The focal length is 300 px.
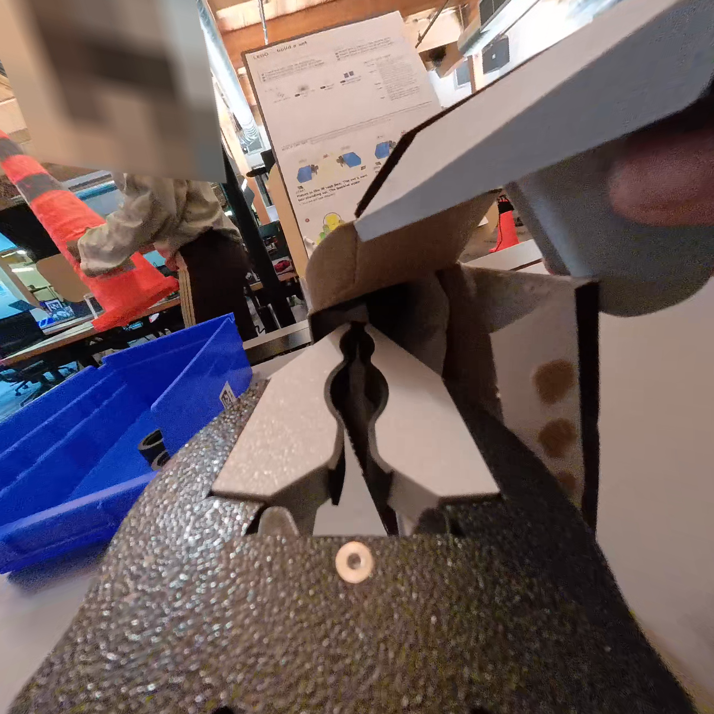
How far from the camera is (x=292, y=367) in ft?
0.337

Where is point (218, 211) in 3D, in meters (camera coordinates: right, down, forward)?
(-0.498, -0.522, 1.074)

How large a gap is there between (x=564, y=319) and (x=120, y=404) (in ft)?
1.823

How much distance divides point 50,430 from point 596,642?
1.605 ft

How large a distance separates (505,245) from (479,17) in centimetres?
380.9

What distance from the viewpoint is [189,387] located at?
275mm

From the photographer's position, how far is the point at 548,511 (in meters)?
0.062

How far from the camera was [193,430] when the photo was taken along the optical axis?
0.268 m

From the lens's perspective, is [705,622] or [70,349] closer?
[705,622]

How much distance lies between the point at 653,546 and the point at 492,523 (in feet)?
0.513

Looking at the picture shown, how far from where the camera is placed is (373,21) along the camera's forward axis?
0.525 meters

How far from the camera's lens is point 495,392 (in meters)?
0.092

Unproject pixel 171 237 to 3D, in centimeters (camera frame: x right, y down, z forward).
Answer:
(-62.8, -40.6, 101.7)

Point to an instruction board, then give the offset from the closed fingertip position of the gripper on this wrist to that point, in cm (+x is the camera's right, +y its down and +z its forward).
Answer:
(340, 116), offset (-2.8, -38.3, 34.1)

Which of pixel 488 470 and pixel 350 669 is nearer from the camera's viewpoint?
pixel 350 669

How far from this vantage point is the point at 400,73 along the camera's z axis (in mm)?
503

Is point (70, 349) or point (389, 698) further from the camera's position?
point (70, 349)

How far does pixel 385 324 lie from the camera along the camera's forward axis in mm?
137
